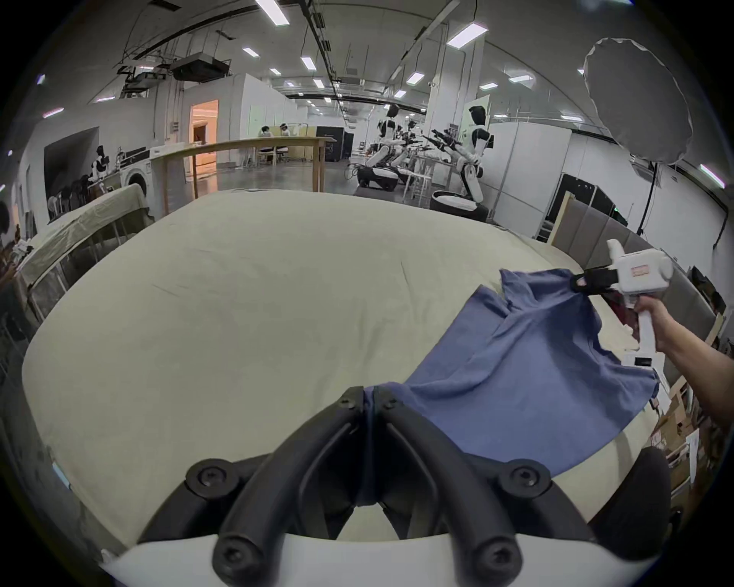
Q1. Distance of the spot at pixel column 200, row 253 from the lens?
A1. 39.2 cm.

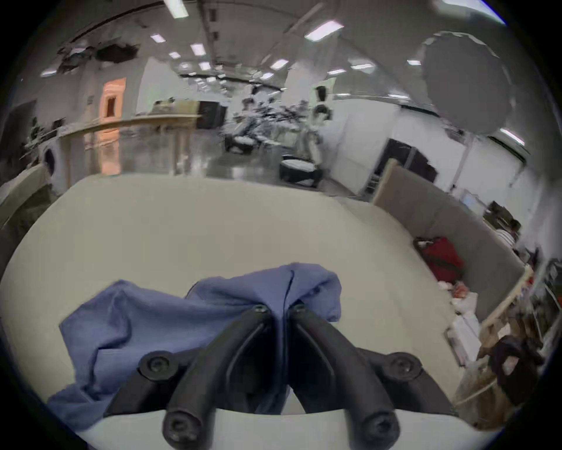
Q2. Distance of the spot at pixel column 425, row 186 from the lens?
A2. 73.1 cm.

